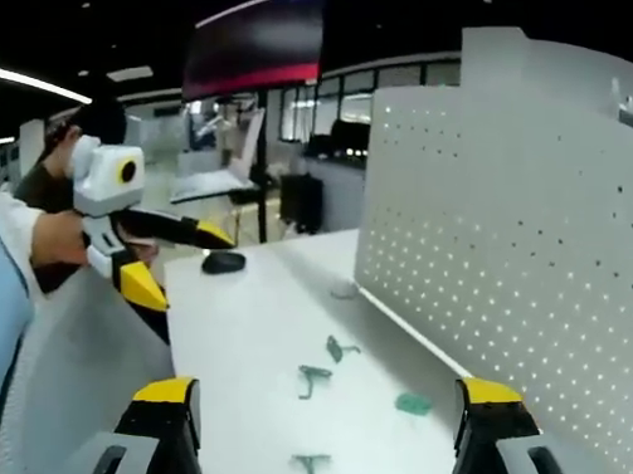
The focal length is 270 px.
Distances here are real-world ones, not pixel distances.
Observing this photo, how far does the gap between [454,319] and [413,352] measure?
83 mm

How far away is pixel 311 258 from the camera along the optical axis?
61.9 centimetres

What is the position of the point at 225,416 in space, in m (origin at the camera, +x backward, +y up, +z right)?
(-0.241, -0.203, -0.107)

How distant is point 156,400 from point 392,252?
0.387 metres

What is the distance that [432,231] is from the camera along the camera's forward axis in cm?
34.0

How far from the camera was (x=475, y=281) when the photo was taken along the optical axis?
286mm

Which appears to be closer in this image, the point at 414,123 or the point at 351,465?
the point at 351,465

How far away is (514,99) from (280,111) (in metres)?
5.626

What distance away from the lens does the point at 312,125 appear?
501.5cm

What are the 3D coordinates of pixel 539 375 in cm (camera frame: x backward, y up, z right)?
(-19.9, -15.8, 26.3)

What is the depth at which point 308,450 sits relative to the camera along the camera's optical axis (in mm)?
212

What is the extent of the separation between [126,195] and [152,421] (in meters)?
0.239

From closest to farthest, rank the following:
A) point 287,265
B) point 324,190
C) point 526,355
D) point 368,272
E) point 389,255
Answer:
point 526,355 → point 389,255 → point 368,272 → point 287,265 → point 324,190

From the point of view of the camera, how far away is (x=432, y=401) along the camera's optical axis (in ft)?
0.882

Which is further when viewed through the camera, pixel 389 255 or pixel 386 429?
pixel 389 255

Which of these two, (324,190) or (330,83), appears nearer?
(324,190)

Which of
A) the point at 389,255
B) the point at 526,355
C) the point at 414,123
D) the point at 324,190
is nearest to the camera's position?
the point at 526,355

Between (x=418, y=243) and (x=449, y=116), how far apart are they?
0.184 metres

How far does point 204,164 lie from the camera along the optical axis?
3818 mm

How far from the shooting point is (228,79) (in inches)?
28.18

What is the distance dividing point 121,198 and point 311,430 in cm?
31.9

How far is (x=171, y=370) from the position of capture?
300 mm

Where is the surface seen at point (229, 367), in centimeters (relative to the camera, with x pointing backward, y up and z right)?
(-31.2, -17.2, -11.8)
